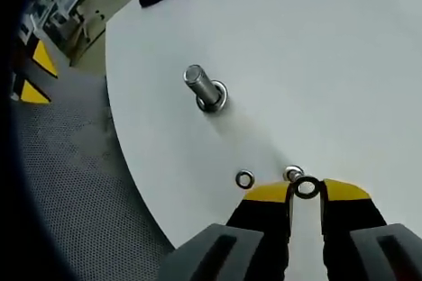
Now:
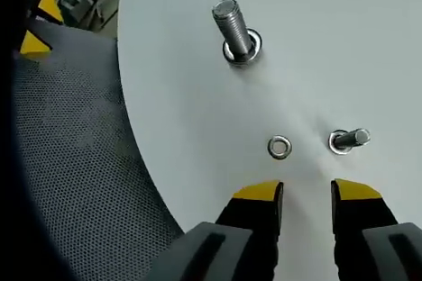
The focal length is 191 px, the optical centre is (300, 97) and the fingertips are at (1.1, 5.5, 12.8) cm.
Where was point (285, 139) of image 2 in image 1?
[249, 173]
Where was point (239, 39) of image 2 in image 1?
[207, 94]
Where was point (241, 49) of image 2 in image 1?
[210, 100]
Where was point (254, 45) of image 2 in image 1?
[221, 95]
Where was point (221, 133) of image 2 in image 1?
[198, 168]
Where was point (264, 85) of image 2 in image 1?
[232, 128]
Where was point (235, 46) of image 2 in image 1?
[205, 98]
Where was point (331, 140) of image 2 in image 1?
[286, 172]
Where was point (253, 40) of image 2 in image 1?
[220, 90]
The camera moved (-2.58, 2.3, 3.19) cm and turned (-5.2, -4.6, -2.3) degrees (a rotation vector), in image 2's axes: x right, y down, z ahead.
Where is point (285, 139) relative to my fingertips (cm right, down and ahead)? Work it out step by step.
Same point in image 1: (249, 173)
Lens distortion: too large to triangulate
Depth by eye ≈ 15.1 cm
Right of the camera = (x − centre x) × depth ÷ focal length = (285 − 300) × 15.1 ÷ 191 = -1.2 cm
Down from the camera = (y − centre y) × depth ÷ focal length = (139 − 97) × 15.1 ÷ 191 = 3.3 cm
From the fingertips = (right, down, depth) − fingertips = (-1.2, 3.3, 15.1) − (1.1, 5.5, 12.8) = (-2.3, -2.2, 2.3) cm
Between the fingers? no
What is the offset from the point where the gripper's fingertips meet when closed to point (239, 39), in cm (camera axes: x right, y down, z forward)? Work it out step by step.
Same point in image 1: (207, 94)
Lens distortion: too large to triangulate
Depth by eye ≈ 13.6 cm
Right of the camera ≈ -4.7 cm
Down from the camera ≈ -4.5 cm
From the fingertips = (right, down, depth) − fingertips = (-4.7, -4.5, 13.6) − (1.1, 5.5, 12.8) = (-5.8, -10.0, 0.8) cm
Between the fingers? no
